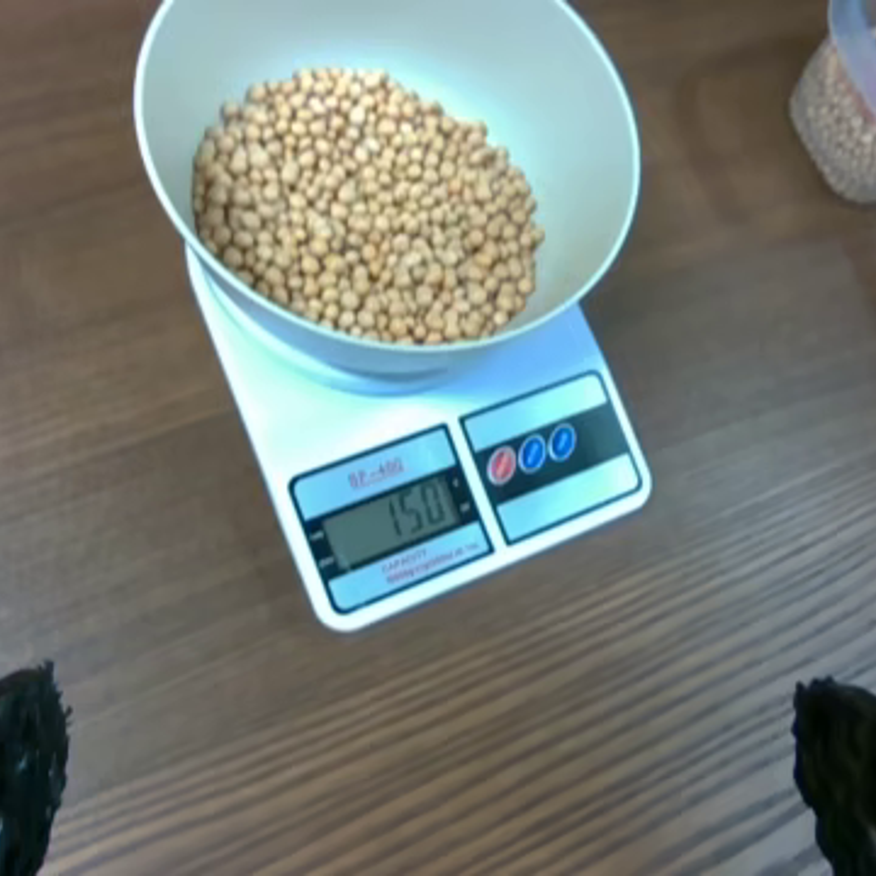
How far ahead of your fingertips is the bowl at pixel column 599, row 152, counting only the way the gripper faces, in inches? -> 9.5
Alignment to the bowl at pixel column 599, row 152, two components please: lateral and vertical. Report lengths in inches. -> right: 2.2; up: 1.5
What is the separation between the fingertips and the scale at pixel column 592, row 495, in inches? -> 9.6
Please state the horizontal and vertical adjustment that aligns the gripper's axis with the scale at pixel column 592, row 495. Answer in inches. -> right: 2.3; down: 3.7
